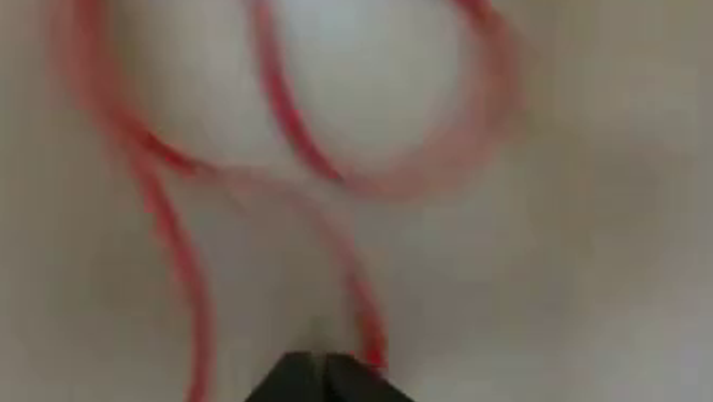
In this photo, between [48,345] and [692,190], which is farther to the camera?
[692,190]

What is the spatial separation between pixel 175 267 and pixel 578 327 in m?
0.072

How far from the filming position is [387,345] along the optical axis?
115mm

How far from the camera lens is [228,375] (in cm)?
10.6

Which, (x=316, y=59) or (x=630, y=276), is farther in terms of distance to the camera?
(x=630, y=276)

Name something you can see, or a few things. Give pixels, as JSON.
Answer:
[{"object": "red rubber band", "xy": [278, 80]}]

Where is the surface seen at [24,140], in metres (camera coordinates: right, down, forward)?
(-0.045, -0.008, 0.089)

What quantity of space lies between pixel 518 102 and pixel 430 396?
0.051 m

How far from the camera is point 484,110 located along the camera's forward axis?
0.370ft

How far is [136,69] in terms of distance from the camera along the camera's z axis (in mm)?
93

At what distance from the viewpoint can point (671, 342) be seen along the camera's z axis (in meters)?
0.136

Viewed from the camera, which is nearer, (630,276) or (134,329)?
(134,329)

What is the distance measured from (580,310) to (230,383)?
63 mm

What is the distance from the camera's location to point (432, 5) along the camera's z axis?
10.6 centimetres

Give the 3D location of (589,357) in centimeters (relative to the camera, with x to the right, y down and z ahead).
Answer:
(4.1, 2.9, 13.0)

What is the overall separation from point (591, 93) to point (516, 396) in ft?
0.174

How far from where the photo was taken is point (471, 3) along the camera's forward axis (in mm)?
108

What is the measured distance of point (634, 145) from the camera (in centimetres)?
12.4
